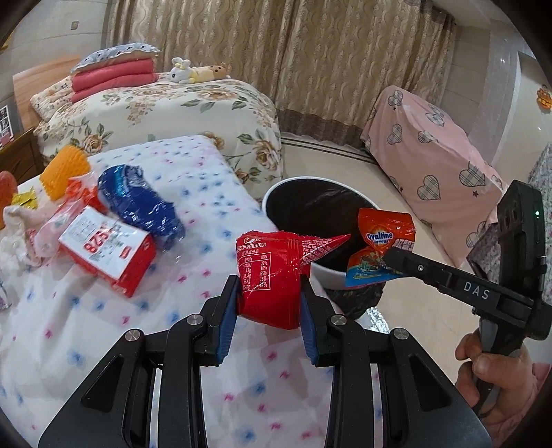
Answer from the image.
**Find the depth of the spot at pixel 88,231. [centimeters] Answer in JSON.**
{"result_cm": 13.3}

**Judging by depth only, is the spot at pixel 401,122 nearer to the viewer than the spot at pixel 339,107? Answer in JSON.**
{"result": true}

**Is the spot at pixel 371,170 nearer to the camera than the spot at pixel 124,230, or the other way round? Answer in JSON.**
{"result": "spot at pixel 124,230"}

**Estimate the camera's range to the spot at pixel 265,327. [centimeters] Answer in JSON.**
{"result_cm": 14.1}

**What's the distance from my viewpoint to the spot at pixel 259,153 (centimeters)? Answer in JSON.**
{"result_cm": 81.7}

